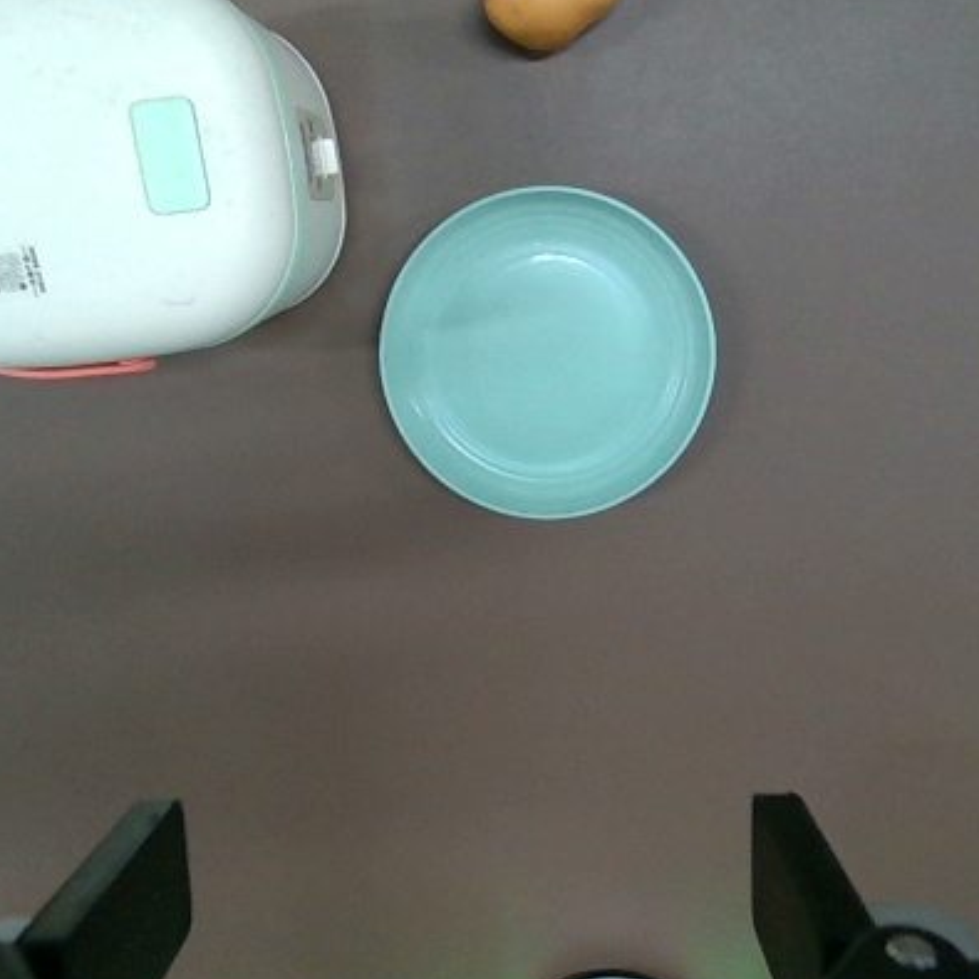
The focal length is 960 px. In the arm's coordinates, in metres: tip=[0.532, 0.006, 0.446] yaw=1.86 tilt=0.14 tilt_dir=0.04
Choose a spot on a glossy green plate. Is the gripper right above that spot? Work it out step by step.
Glossy green plate: at (546, 338)
Spot straight below the gripper: (551, 352)
Error right in the image ~ -0.003 m
Error up in the image ~ 0.009 m
Image right, in the arm's axes = (cos(yaw), sin(yaw)) = (cos(1.86), sin(1.86)) = (-0.285, 0.958)
Image up, in the arm's axes = (-sin(yaw), cos(yaw)) = (-0.958, -0.285)
Move = error right * image right + error up * image up = -0.003 * (-0.285, 0.958) + 0.009 * (-0.958, -0.285) = (-0.008, -0.005) m
New position = tip + move = (0.532, 0.006) + (-0.008, -0.005) = (0.524, 0.001) m
Length of the move = sqrt((-0.008)**2 + (-0.005)**2) = 0.009 m
Lined up (within 0.02 m)? 0.009 < 0.02, so yes
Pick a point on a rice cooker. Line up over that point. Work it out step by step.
Rice cooker: at (90, 164)
Spot straight below the gripper: (551, 352)
Error right in the image ~ -0.179 m
Error up in the image ~ 0.109 m
Image right, in the arm's axes = (cos(yaw), sin(yaw)) = (cos(1.86), sin(1.86)) = (-0.285, 0.958)
Image up, in the arm's axes = (-sin(yaw), cos(yaw)) = (-0.958, -0.285)
Move = error right * image right + error up * image up = -0.179 * (-0.285, 0.958) + 0.109 * (-0.958, -0.285) = (-0.053, -0.203) m
New position = tip + move = (0.532, 0.006) + (-0.053, -0.203) = (0.479, -0.197) m
Length of the move = sqrt((-0.053)**2 + (-0.203)**2) = 0.210 m
Already lined up (within 0.02 m)? 0.210 >= 0.02, so no
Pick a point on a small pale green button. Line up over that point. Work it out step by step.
Small pale green button: at (162, 122)
Spot straight below the gripper: (551, 352)
Error right in the image ~ -0.149 m
Error up in the image ~ 0.125 m
Image right, in the arm's axes = (cos(yaw), sin(yaw)) = (cos(1.86), sin(1.86)) = (-0.285, 0.958)
Image up, in the arm's axes = (-sin(yaw), cos(yaw)) = (-0.958, -0.285)
Move = error right * image right + error up * image up = -0.149 * (-0.285, 0.958) + 0.125 * (-0.958, -0.285) = (-0.077, -0.178) m
New position = tip + move = (0.532, 0.006) + (-0.077, -0.178) = (0.455, -0.172) m
Length of the move = sqrt((-0.077)**2 + (-0.178)**2) = 0.194 m
Already lined up (within 0.02 m)? 0.194 >= 0.02, so no
